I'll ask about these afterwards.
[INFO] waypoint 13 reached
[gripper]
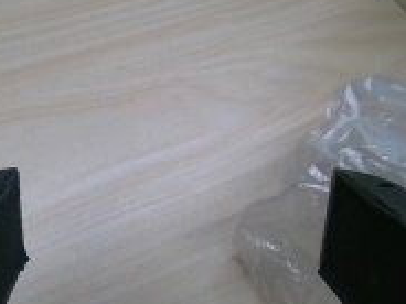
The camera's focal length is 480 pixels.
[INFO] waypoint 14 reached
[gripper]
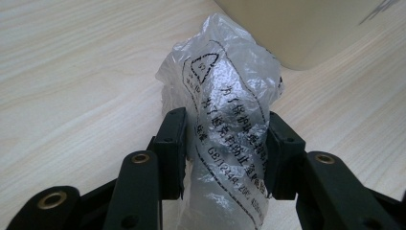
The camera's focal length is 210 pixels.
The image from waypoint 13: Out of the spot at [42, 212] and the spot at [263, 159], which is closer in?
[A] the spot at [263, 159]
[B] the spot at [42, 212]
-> B
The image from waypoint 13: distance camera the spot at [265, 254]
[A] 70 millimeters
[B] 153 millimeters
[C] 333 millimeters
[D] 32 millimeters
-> B
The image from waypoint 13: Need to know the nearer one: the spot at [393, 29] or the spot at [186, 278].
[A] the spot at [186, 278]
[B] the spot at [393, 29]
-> A
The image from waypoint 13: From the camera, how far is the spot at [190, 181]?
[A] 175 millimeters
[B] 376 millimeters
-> A
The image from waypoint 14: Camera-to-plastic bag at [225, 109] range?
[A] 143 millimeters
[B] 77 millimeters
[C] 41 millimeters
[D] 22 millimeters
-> B
